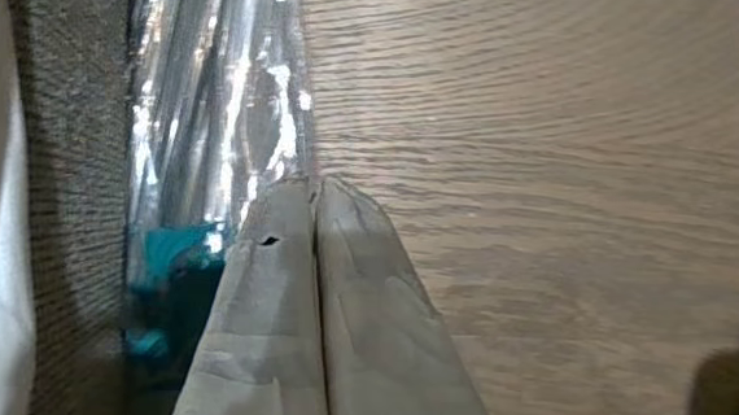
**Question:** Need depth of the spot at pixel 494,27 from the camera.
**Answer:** 58.8 cm

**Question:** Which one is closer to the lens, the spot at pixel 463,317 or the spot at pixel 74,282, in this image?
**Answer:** The spot at pixel 74,282

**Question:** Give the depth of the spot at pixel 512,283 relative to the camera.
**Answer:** 59.6 cm

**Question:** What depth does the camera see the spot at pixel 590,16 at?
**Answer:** 59.5 cm

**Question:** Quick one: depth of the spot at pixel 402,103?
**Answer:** 58.2 cm

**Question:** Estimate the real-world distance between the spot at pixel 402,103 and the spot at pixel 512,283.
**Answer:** 14.4 cm

